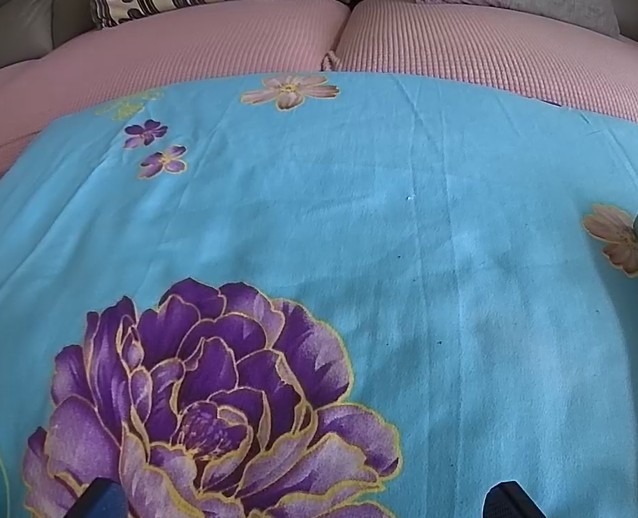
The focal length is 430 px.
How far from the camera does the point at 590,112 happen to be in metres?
0.38

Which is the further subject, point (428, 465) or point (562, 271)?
point (562, 271)

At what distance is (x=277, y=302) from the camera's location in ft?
0.72

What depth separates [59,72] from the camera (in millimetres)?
616

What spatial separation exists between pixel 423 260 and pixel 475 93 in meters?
0.24

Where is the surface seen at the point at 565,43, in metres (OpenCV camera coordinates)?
(0.375, -0.360, 0.530)

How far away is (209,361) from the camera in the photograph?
0.638 ft

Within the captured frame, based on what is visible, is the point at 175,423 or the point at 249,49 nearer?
the point at 175,423

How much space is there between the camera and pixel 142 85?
50.7 cm

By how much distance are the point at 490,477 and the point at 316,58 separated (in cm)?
55.0

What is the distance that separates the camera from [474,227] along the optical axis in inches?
10.08

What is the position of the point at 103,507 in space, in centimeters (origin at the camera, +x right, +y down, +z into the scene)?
(-5.1, 5.6, 7.9)

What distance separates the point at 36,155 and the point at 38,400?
300 mm

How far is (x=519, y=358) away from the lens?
189 mm

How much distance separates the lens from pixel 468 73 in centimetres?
45.8

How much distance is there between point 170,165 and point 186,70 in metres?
0.27

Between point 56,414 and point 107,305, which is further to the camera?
point 107,305

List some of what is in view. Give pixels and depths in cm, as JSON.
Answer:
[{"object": "turquoise flowered cloth", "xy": [364, 228], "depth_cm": 25.9}]
